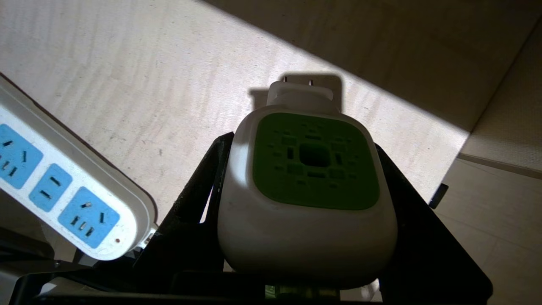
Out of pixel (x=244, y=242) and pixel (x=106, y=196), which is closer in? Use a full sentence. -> For pixel (x=244, y=242) versus pixel (x=106, y=196), closer to the camera is pixel (x=244, y=242).
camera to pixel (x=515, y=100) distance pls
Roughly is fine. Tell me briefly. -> Pixel (x=515, y=100) is at a depth of 0.17 meters.
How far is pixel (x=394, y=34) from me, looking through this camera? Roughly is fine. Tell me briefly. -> Looking through the camera, pixel (x=394, y=34) is about 0.19 meters away.
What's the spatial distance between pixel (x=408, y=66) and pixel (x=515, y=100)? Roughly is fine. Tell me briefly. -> distance from pixel (x=408, y=66) to pixel (x=515, y=100) is roughly 0.07 meters
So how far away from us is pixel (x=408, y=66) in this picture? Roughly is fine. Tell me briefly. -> The camera depth at pixel (x=408, y=66) is 0.20 meters.
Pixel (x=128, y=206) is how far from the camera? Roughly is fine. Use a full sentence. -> The distance from the camera to pixel (x=128, y=206) comes out to 0.20 meters.
